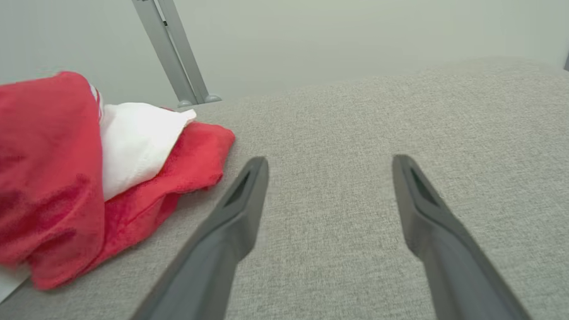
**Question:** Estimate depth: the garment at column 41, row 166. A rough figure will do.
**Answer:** It's 19 cm away.

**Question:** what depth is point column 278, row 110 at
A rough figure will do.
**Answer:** Around 36 cm.

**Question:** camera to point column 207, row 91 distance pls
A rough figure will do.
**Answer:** Roughly 76 cm.

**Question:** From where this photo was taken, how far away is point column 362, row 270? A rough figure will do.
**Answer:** The camera is 18 cm from point column 362, row 270.

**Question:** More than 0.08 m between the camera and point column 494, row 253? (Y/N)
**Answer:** Y

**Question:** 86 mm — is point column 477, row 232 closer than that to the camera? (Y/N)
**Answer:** N

